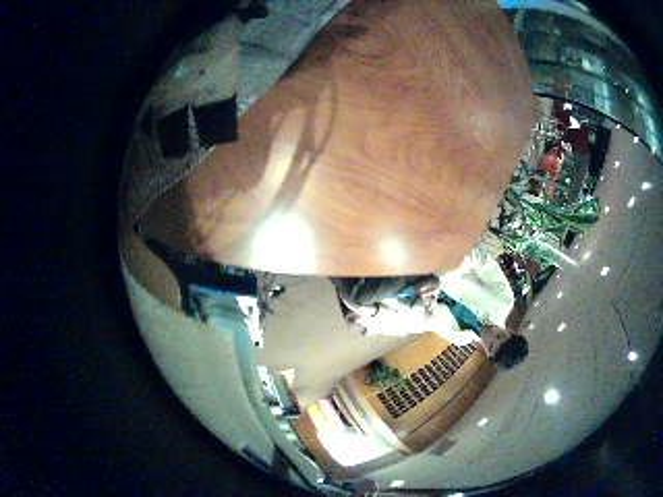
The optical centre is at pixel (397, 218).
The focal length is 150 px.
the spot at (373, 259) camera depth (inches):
8.3
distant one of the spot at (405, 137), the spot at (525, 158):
spot at (525, 158)
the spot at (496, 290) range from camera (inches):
26.5
